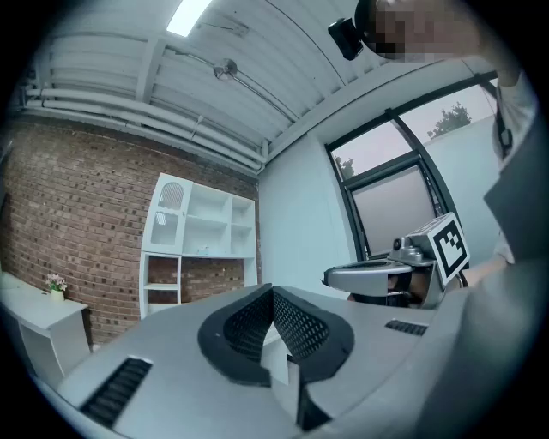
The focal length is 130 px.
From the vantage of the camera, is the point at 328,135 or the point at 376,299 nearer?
the point at 376,299

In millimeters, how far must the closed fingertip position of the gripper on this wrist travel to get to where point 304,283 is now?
1251

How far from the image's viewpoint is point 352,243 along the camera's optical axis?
3.493 feet

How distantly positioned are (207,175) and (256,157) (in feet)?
2.26

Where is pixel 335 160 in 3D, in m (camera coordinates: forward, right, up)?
(1.466, 0.762, 0.749)

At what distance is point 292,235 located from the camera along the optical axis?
1.41 m

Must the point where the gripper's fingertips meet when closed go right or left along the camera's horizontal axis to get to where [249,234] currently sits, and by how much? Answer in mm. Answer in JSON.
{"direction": "left", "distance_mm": 299}

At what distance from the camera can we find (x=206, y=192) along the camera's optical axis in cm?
119.5

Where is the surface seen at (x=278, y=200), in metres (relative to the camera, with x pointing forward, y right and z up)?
(1.676, 0.039, 0.258)

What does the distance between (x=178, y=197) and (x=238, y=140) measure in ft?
4.32

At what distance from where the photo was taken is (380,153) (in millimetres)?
1088

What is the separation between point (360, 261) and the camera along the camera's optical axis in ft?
3.39

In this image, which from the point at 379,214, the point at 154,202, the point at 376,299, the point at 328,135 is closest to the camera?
the point at 376,299

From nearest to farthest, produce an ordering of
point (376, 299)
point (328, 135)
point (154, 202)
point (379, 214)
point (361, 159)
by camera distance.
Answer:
point (376, 299)
point (154, 202)
point (379, 214)
point (361, 159)
point (328, 135)

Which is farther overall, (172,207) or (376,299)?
(172,207)

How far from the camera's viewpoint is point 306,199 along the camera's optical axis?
4.472 feet

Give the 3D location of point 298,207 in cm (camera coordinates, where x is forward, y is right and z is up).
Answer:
(141.6, 26.1, 13.4)

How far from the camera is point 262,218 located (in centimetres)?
182.8

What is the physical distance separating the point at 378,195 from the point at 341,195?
39.3 centimetres

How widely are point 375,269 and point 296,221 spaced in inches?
50.90

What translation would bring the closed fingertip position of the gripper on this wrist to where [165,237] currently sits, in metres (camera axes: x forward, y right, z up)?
(0.682, -0.820, -0.081)

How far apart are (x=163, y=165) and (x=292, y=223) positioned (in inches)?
63.88

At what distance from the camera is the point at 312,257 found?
1183 mm

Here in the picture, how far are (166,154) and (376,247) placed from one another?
98.61 inches

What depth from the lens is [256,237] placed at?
1.77 m

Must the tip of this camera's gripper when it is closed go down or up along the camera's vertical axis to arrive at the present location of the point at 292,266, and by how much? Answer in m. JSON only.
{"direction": "down", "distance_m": 0.440}

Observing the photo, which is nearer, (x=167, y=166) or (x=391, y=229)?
(x=391, y=229)
